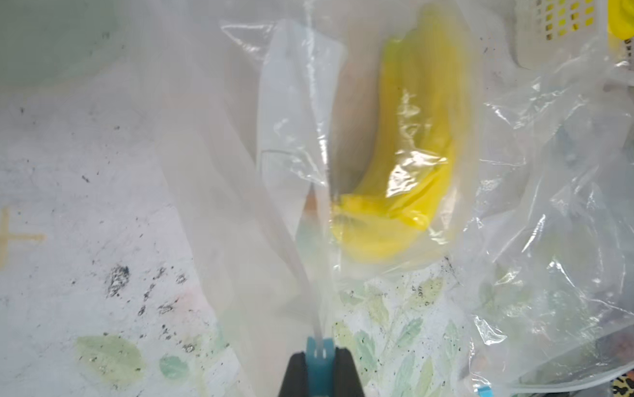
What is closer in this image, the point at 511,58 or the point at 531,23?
the point at 531,23

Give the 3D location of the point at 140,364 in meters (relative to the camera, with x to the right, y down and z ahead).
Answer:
(-0.113, 0.100, 0.215)

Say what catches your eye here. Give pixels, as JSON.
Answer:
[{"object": "zip-top bag", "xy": [299, 108]}]

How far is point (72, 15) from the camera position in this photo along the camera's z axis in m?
0.19

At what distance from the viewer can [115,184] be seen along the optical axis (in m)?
0.20

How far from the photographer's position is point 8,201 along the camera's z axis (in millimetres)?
177

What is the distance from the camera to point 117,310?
0.21m

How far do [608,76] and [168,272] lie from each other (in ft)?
1.46

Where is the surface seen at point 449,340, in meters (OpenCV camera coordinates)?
(0.151, 0.152, 0.374)

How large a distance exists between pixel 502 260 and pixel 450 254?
10.7 centimetres

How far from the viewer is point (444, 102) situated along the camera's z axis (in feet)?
0.80

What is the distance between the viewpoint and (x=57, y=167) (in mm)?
187

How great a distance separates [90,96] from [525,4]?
1.537ft

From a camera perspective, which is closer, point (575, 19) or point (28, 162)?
point (28, 162)

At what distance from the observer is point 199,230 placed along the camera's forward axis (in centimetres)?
22.7

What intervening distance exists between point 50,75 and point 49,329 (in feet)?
0.44

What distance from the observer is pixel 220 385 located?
243 millimetres

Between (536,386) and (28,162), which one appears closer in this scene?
(28,162)
